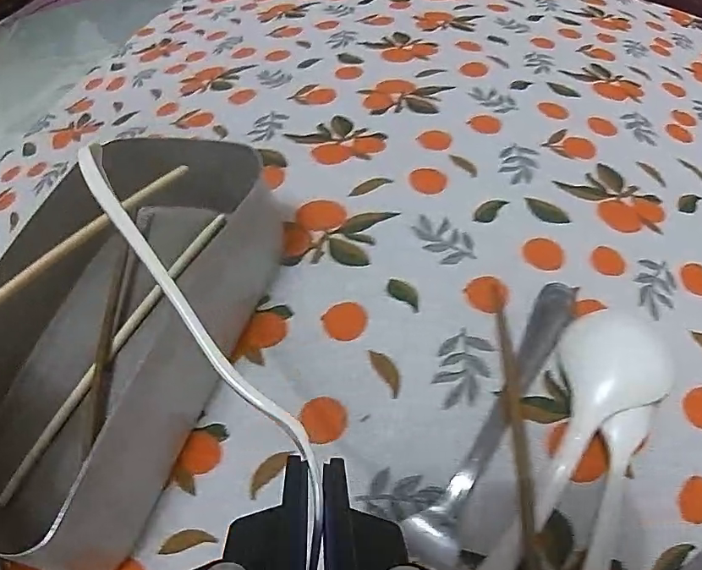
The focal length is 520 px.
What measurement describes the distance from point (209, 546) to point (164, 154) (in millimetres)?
202

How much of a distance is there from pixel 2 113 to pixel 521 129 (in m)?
0.539

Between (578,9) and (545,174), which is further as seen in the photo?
(578,9)

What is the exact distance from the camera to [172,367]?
19.0 centimetres

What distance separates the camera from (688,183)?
0.273 m

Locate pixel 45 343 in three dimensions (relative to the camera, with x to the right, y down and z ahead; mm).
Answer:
(-167, 29, 250)

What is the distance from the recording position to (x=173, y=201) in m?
0.295

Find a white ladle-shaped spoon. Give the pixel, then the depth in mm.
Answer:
(614,369), 186 mm

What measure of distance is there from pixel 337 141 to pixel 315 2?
26.2cm

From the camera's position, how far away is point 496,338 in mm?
223

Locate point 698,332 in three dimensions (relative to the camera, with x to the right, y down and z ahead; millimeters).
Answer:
(169, 18, 211)

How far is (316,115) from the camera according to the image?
0.345 metres

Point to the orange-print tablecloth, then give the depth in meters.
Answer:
(572, 157), 0.293 meters

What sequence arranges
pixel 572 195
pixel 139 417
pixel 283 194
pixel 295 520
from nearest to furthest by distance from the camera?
pixel 295 520 → pixel 139 417 → pixel 572 195 → pixel 283 194

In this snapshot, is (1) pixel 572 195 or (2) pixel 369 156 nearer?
(1) pixel 572 195

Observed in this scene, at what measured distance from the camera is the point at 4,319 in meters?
0.229

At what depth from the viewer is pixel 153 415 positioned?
182mm

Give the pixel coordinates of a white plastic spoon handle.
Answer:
(203,337)

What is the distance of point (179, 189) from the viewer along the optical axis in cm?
28.4

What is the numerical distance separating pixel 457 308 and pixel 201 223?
0.150m
